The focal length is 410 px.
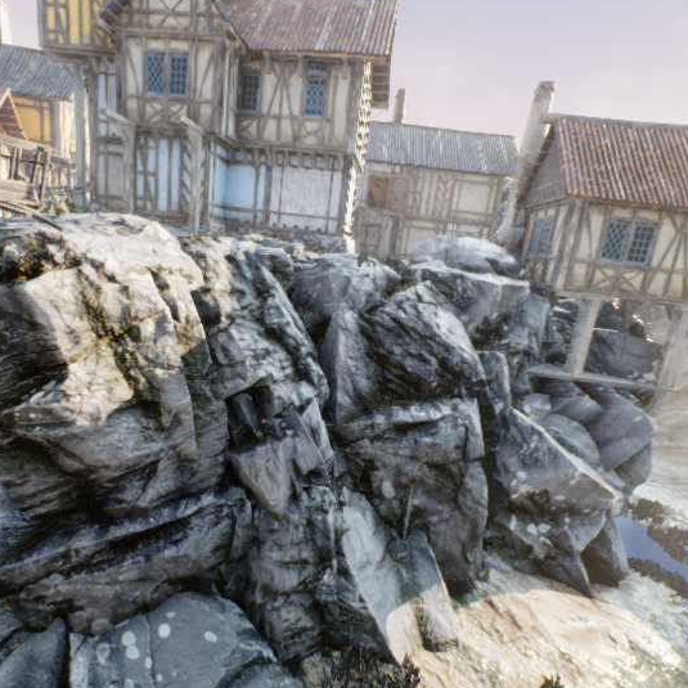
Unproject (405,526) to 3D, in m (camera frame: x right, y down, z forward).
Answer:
(1.45, 4.33, 9.81)

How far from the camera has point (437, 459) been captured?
1002 centimetres

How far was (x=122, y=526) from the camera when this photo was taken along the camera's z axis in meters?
6.49

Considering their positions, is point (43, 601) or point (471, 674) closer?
point (43, 601)

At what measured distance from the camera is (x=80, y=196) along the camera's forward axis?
58.5 feet

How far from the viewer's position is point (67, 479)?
610cm

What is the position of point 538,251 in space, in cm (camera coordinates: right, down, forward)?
(749, -358, 1614)

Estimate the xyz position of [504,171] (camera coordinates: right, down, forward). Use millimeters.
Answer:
(9394, -10109, 24397)

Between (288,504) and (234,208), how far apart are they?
12.7 meters

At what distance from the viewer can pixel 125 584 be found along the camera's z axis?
6.54 meters

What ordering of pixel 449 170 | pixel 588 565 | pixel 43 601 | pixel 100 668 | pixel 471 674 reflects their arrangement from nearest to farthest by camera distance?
pixel 43 601
pixel 100 668
pixel 471 674
pixel 588 565
pixel 449 170

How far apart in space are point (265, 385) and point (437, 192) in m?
21.4

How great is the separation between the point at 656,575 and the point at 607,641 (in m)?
6.04

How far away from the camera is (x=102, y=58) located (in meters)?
16.0

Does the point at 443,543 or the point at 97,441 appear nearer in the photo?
the point at 97,441

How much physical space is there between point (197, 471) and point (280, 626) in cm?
319

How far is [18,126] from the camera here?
21107mm

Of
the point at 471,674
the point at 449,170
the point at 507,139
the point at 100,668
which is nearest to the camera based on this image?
the point at 100,668

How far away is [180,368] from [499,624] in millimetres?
9474

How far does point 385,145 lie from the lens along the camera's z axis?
83.5 ft

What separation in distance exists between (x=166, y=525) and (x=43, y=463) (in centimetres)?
215

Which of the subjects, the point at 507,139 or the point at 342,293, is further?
the point at 507,139

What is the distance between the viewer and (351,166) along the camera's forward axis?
53.1 ft
